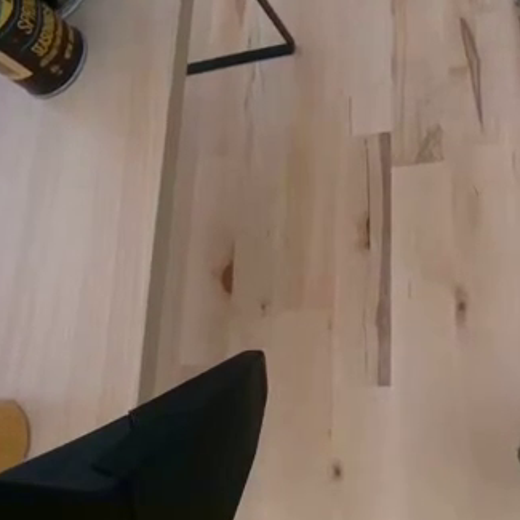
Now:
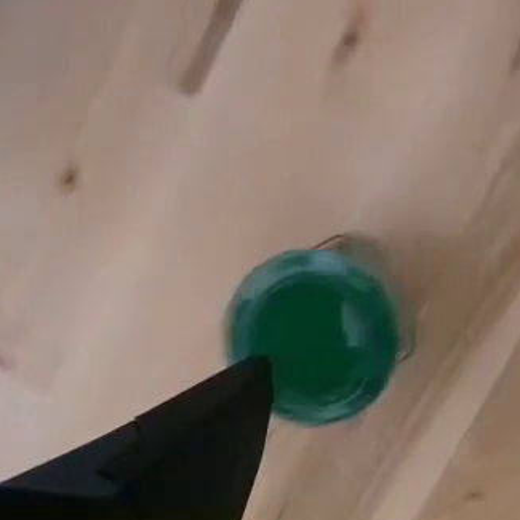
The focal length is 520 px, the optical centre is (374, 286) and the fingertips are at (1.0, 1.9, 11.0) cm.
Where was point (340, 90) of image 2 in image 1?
[470, 336]
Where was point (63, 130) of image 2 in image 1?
[321, 444]
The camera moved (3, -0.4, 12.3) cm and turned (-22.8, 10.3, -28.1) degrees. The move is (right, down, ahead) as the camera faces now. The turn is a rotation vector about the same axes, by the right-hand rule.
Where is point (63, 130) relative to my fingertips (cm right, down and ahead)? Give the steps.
In image 1: (321, 444)
Lens distortion: small
Corrected for the turn = (321, 444) rotated by (22.8, -10.3, 28.1) degrees = (209, 175)
Shift in x = 209 − 63 = 146 px
Pixels from centre = 209 − 374 = -165 px
Depth = (focal length × move right − pixels from centre × move ahead) / shift = (520 × 3 − (-165) × 12.3) / 146 = (1560 − (-2029.5)) / 146 = 3589.5 / 146 = 24.6 cm
Right of the camera ≈ -14.9 cm
Down from the camera ≈ -7.5 cm
From the fingertips = (right, down, depth) − fingertips = (-14.9, -7.5, 24.6) − (1.0, 1.9, 11.0) = (-15.9, -9.4, 13.6) cm
Between the fingers? no
